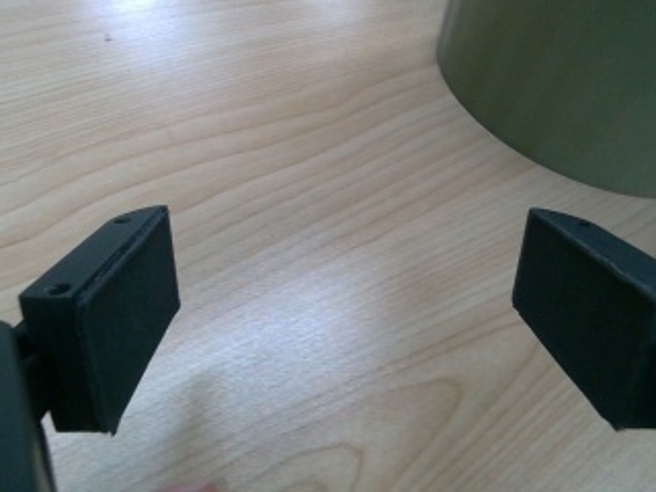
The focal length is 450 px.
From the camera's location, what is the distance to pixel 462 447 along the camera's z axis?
0.126 metres

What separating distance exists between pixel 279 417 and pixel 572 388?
0.301 ft

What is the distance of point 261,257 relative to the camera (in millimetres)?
152

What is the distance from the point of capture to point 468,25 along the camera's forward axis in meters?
0.193

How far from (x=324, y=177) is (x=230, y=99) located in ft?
0.193

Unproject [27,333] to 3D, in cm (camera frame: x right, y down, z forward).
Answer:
(-4.7, 1.4, 6.8)

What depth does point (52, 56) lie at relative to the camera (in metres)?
0.196

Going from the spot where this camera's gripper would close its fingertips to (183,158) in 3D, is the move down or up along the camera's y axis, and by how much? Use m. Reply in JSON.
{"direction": "up", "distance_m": 0.029}

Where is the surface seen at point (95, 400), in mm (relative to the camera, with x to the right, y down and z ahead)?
(-38, 25, 71)

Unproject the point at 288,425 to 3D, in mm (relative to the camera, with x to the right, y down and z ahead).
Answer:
(-11, 50, 123)

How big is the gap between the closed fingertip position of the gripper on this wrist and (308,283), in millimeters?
45

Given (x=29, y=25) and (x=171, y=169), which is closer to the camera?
(x=171, y=169)

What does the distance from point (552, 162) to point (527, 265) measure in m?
0.113

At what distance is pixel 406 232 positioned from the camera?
0.166 meters

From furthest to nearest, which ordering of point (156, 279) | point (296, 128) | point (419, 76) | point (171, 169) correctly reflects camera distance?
point (419, 76) > point (296, 128) > point (171, 169) > point (156, 279)

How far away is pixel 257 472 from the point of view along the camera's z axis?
0.379 feet

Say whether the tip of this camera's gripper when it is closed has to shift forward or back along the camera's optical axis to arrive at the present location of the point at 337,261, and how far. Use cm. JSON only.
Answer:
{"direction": "forward", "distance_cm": 4.7}

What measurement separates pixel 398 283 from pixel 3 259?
12.9 cm

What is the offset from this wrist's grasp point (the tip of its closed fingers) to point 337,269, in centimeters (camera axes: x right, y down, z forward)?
(0.0, 1.3, 4.5)

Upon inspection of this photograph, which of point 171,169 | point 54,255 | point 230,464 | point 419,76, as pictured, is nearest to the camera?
point 230,464

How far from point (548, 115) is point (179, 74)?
0.522 ft

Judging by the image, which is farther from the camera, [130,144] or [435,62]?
[435,62]

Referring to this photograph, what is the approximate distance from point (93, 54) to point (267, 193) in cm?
11.3

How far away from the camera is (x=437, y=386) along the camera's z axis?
0.135m

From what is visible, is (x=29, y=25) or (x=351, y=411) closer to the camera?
(x=351, y=411)

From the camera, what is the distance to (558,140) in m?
0.184

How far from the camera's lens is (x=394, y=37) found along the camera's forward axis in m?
0.238
